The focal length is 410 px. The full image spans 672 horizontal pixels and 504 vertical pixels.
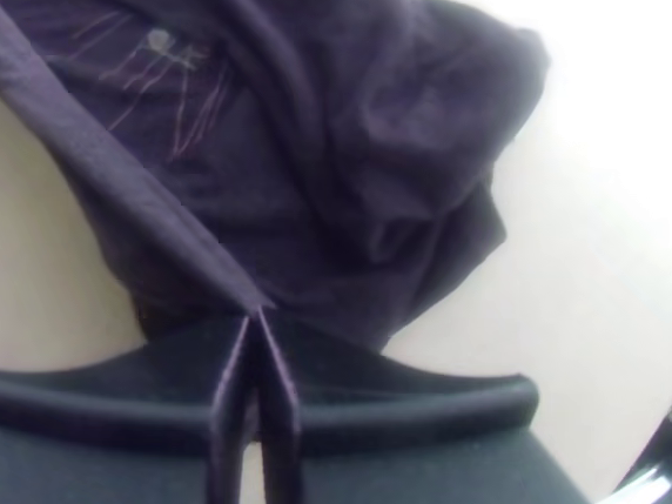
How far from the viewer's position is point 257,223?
0.199 m

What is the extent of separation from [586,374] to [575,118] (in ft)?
0.574

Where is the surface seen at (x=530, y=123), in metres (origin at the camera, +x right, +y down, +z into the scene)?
(0.129, -0.077, 0.231)

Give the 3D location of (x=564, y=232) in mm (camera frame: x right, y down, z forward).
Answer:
(151, -9, 234)

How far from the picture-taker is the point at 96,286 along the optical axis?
0.662 feet

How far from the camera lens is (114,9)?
0.189 metres

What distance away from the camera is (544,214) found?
23.2 cm

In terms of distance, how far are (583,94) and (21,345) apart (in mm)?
419

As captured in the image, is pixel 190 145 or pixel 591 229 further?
pixel 591 229

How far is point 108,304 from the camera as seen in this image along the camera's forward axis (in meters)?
0.203

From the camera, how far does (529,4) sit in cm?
23.3

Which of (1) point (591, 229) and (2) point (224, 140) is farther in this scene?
(1) point (591, 229)

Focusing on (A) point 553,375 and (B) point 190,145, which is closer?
(B) point 190,145

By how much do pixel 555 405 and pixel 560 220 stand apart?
0.406 ft

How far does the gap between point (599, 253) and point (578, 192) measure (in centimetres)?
4.5

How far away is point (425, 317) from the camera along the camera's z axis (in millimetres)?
219

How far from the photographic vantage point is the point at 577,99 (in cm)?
23.6

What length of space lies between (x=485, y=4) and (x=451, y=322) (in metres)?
0.210

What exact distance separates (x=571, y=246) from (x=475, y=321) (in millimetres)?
85

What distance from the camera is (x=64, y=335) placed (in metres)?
0.199

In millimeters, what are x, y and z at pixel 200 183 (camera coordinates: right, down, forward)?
(-68, -34, 194)
